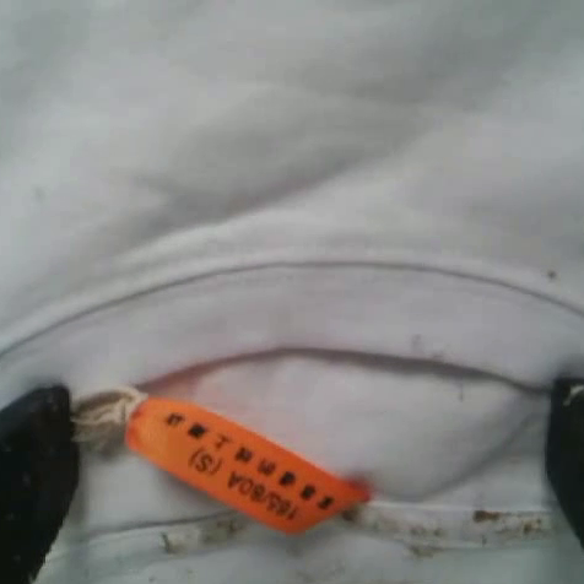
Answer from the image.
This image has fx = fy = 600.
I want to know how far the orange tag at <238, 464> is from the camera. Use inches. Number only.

4.4

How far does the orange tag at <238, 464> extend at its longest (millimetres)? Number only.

45

